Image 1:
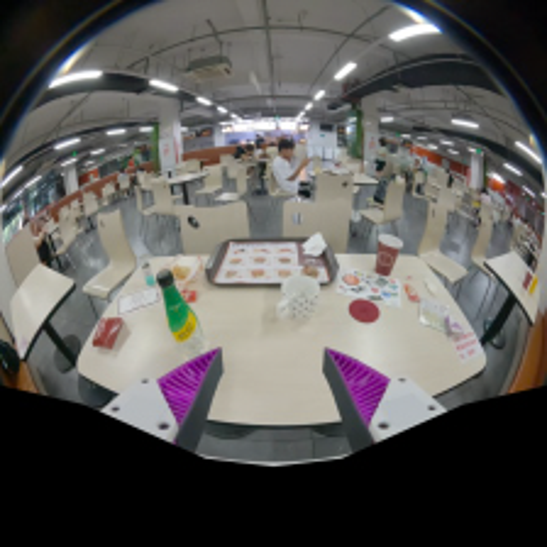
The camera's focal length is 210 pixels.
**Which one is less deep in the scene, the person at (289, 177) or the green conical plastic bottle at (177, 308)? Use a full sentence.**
Between the green conical plastic bottle at (177, 308) and the person at (289, 177), the nearer to the camera turns out to be the green conical plastic bottle.

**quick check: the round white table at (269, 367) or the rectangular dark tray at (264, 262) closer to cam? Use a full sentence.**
Checking the round white table at (269, 367) against the rectangular dark tray at (264, 262), the one with less depth is the round white table.

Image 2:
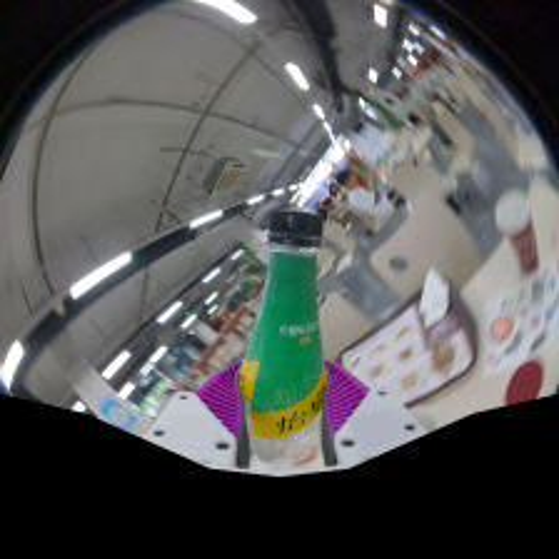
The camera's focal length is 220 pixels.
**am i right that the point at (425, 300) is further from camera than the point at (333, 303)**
no

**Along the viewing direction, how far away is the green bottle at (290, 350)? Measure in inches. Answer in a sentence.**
The distance from the camera to the green bottle at (290, 350) comes out to 4 inches.

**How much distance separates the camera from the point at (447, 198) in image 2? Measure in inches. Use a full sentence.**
Along the camera's viewing axis, the point at (447, 198) in image 2 is 45 inches out.

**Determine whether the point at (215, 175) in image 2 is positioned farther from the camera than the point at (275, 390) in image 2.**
yes

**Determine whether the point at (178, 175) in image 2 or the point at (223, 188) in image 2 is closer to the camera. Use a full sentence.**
Between the point at (178, 175) in image 2 and the point at (223, 188) in image 2, the one that comes first in depth is the point at (178, 175) in image 2.

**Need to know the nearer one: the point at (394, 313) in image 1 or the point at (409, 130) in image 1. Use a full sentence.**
Of the two, the point at (394, 313) in image 1 and the point at (409, 130) in image 1, the one nearest the camera is the point at (394, 313) in image 1.

